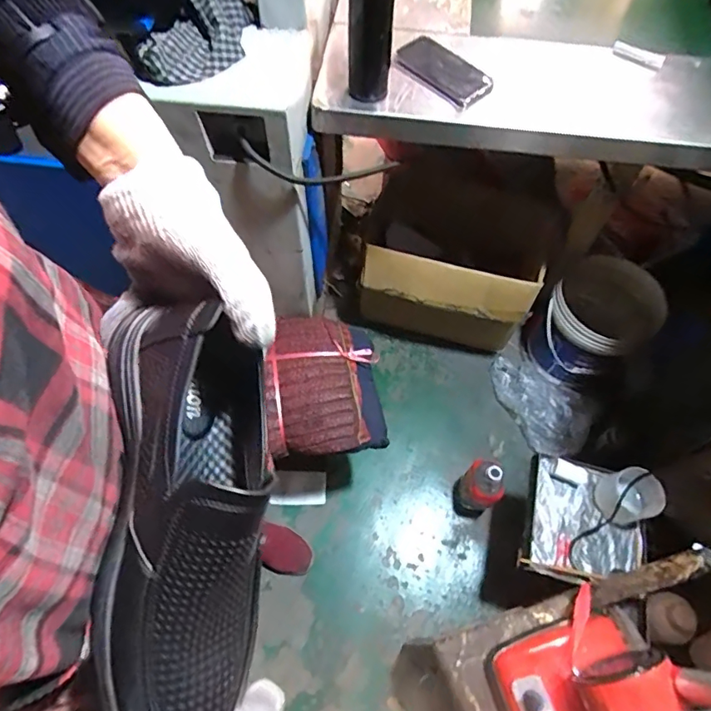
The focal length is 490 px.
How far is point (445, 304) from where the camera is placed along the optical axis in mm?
1242

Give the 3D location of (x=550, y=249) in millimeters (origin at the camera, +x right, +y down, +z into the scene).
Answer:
(544, -293, 1363)

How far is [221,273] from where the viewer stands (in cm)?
27.4

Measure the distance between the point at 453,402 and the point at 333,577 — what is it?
59.0 cm

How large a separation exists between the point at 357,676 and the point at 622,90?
4.427 ft

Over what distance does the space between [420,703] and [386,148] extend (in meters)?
1.424

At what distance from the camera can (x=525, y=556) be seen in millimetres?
930

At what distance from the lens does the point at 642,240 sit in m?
1.404

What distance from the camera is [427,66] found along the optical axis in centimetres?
86.1

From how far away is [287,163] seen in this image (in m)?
0.766

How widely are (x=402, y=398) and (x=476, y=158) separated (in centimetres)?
68.6

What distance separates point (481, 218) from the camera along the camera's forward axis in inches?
55.83

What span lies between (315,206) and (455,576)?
3.001 ft

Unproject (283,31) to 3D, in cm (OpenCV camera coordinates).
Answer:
(-11.2, -50.6, 77.4)

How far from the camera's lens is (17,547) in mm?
217

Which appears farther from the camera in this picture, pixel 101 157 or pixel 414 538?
pixel 414 538

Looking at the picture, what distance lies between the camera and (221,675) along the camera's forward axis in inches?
10.50

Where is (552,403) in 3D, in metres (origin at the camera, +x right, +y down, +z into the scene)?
(0.542, 0.133, 1.335)

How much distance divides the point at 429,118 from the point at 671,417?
90.6 centimetres

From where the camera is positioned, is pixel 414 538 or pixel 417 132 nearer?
pixel 417 132

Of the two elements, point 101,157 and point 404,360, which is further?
point 404,360

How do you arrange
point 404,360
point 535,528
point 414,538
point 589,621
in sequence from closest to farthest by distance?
point 589,621, point 535,528, point 414,538, point 404,360

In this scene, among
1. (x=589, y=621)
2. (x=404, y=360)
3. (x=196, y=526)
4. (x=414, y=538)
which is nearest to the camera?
(x=196, y=526)
